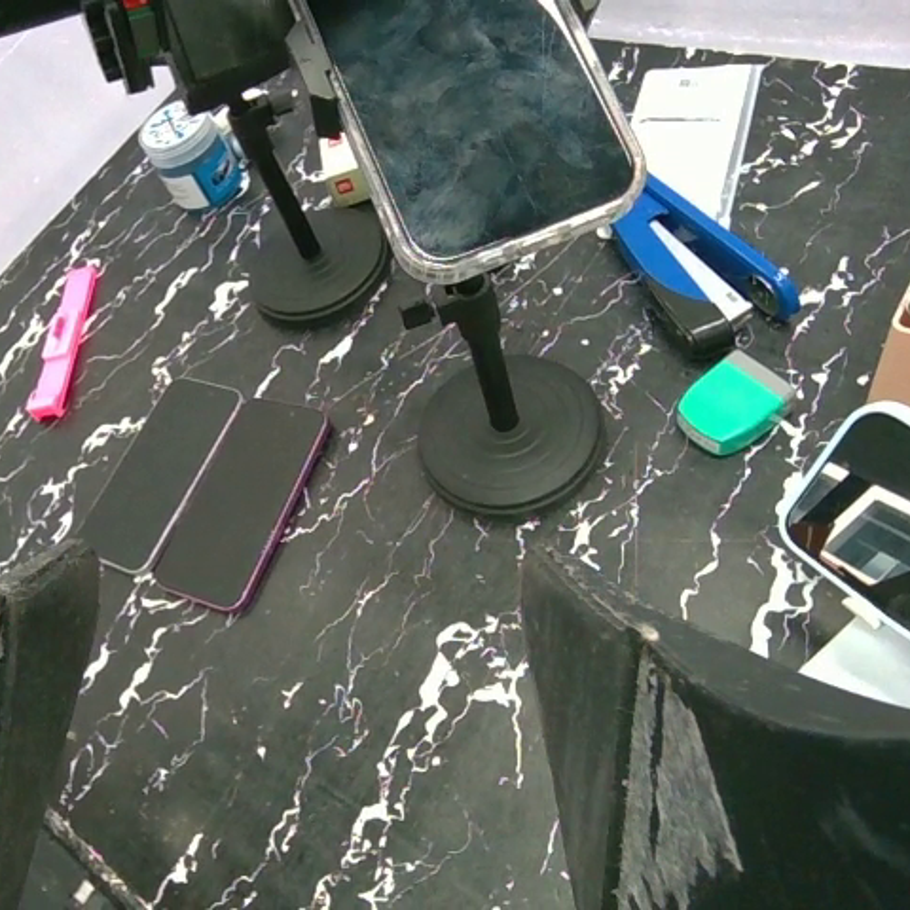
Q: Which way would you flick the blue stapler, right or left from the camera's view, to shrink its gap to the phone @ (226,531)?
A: Left
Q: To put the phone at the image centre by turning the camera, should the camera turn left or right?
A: Left
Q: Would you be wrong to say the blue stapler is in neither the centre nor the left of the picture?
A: No
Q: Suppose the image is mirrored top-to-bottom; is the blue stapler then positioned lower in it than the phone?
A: Yes
